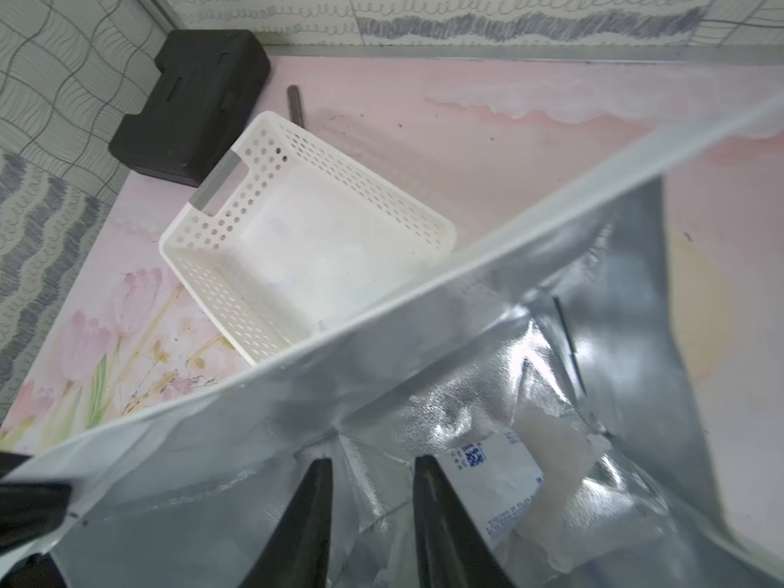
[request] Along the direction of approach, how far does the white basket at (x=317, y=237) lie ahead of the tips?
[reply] 34.8 centimetres
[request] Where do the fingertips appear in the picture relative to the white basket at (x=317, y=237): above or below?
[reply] below
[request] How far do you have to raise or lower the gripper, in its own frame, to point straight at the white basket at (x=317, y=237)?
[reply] 5.0 centimetres down
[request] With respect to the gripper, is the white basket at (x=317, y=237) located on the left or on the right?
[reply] left
